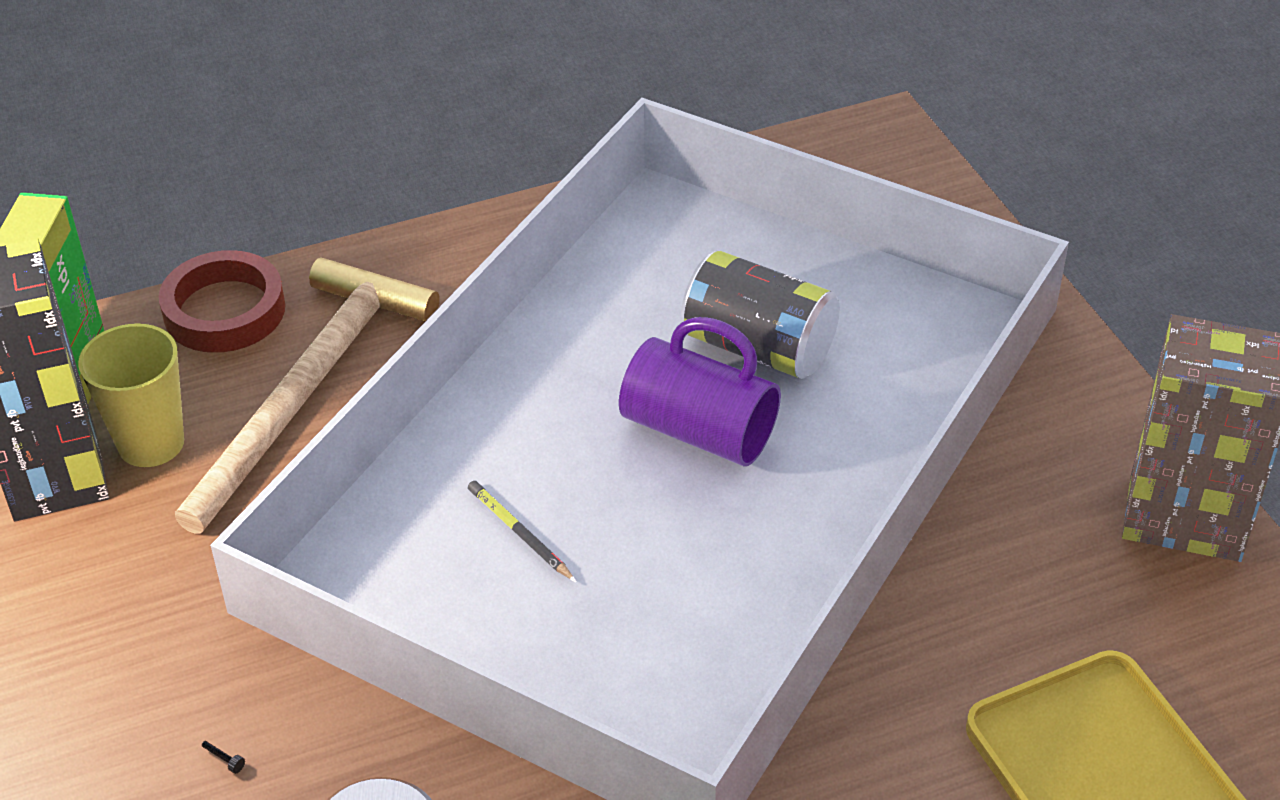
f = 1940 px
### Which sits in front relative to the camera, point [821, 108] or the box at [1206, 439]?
The box at [1206, 439].

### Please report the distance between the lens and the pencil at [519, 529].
1.45m.

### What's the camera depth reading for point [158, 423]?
1.48m.

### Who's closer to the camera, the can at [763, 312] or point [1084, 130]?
The can at [763, 312].

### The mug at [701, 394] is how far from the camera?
1.47m.

